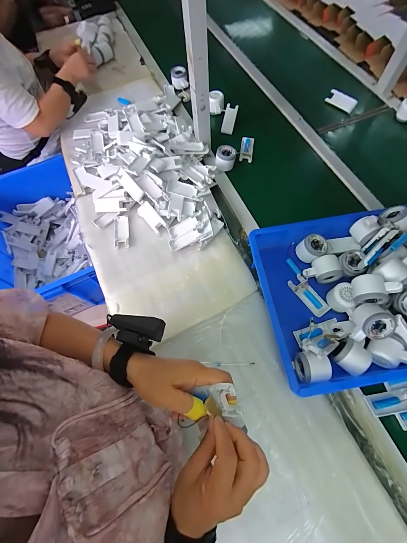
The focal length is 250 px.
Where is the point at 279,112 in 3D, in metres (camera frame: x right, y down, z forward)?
(0.263, -0.549, 0.865)

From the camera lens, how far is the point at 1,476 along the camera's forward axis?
17.3 cm

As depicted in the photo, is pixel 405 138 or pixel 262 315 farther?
pixel 405 138

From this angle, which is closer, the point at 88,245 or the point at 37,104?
the point at 88,245

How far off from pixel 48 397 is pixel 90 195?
645 millimetres

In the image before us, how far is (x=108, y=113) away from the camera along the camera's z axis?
85.6cm

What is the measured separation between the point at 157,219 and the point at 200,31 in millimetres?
421

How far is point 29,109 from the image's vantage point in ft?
2.546

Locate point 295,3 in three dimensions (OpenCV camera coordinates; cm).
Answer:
(42.9, -125.4, 117.0)

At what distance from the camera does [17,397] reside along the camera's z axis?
21.9cm

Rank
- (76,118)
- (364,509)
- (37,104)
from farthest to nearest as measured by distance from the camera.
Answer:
(76,118) → (37,104) → (364,509)

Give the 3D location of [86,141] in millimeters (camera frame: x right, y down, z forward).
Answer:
(-381, -423, 816)

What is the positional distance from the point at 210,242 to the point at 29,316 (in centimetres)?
43.3

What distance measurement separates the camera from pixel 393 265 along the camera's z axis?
1.667 feet

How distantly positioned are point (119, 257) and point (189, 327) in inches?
10.45

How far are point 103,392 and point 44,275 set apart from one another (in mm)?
765

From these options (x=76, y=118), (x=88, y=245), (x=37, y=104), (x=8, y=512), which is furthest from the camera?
(x=76, y=118)

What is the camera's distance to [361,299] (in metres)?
0.500

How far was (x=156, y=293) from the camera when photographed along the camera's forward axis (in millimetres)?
617

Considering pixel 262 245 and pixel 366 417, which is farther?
pixel 262 245

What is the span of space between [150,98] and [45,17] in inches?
31.55

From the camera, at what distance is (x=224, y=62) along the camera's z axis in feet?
2.997

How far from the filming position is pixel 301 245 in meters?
0.617
